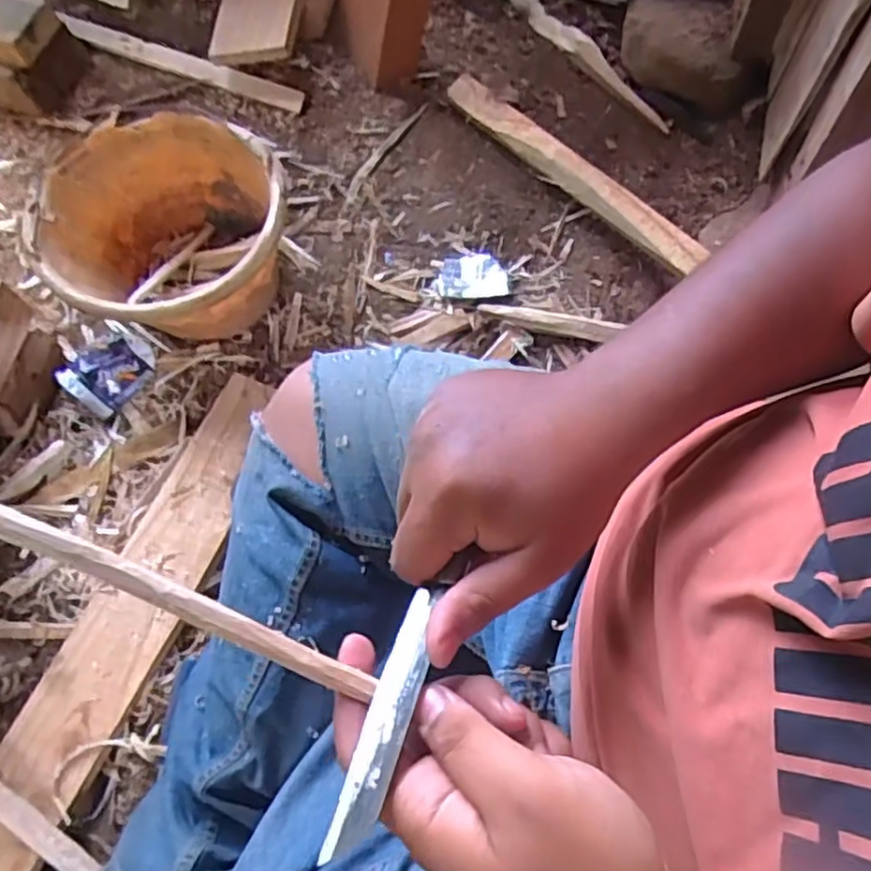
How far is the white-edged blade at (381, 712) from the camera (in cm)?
27.0
